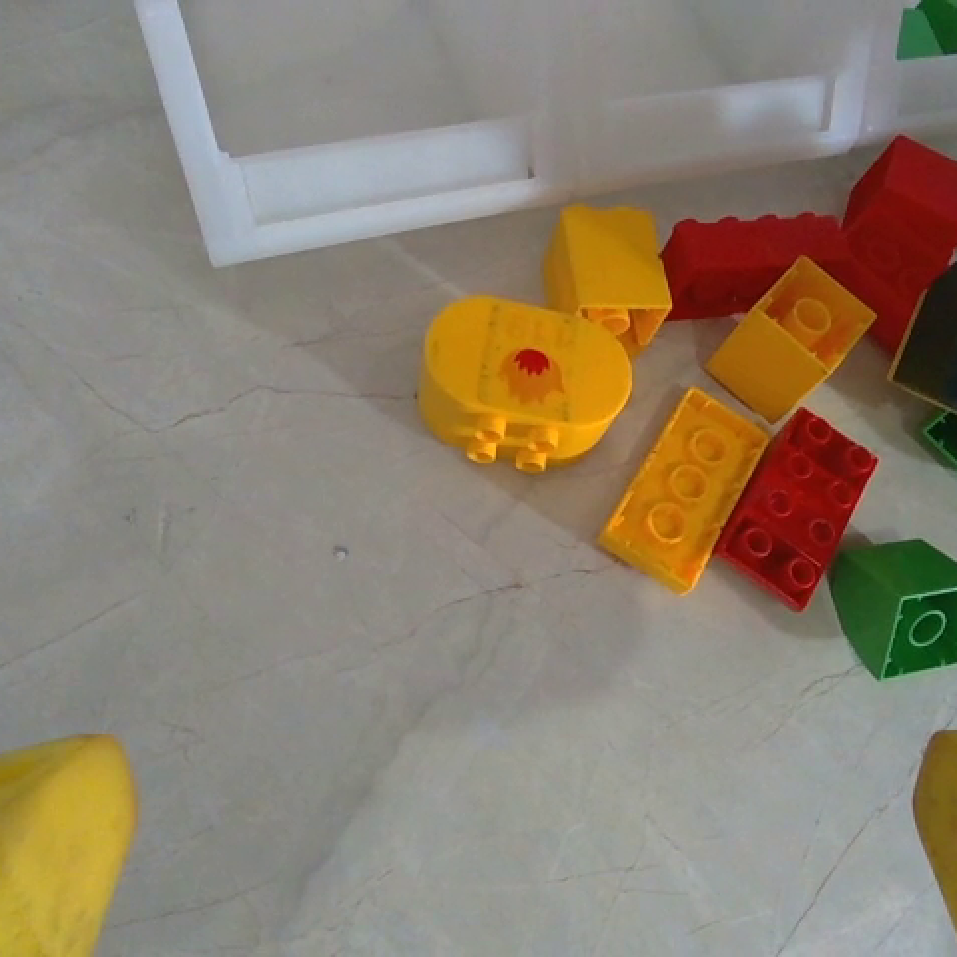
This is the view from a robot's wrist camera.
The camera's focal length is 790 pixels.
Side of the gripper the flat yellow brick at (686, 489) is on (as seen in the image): right
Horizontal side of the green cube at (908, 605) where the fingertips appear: left
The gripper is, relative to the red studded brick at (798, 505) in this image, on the left.
